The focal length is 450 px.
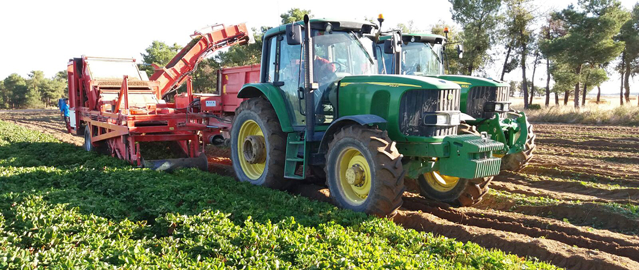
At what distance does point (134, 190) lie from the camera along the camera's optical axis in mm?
6219

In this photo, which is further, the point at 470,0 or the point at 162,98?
the point at 470,0

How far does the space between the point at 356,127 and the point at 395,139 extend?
56 cm

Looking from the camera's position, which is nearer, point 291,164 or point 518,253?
point 518,253

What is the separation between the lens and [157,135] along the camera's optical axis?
9.10 m

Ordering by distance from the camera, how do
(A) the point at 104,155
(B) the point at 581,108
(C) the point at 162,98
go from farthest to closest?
(B) the point at 581,108, (C) the point at 162,98, (A) the point at 104,155

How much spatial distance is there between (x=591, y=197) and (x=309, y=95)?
453 centimetres

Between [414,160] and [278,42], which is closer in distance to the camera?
[414,160]

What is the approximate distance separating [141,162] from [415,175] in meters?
5.61

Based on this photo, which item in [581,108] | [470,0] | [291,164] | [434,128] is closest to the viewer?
[434,128]

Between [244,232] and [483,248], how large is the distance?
2.33 m

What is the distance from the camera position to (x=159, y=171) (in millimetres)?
7785

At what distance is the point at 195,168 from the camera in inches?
332

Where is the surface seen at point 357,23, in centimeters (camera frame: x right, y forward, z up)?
(52, 615, 154)

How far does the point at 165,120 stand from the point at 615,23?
2376cm

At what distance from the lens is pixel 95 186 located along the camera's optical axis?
6887 millimetres

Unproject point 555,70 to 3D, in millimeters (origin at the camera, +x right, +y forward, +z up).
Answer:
(14753, 28016, 4050)

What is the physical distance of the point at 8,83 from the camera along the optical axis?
64062 millimetres

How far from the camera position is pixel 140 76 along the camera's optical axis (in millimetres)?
11805

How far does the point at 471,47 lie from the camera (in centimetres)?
2608

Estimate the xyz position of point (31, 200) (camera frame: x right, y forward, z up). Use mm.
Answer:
(-3471, 5387, -786)

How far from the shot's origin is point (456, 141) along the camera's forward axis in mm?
5102

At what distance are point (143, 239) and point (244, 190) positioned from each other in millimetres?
2275
